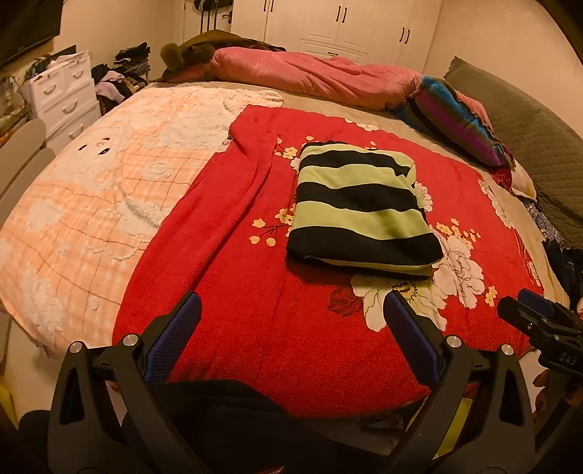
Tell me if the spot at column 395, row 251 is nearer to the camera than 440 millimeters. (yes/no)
Yes.

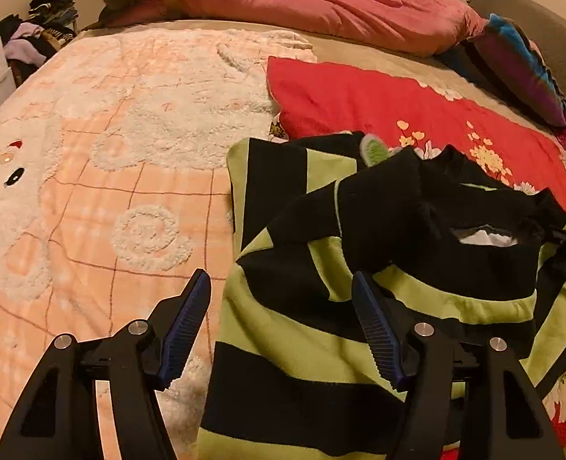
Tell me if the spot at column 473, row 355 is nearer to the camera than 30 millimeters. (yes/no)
No.

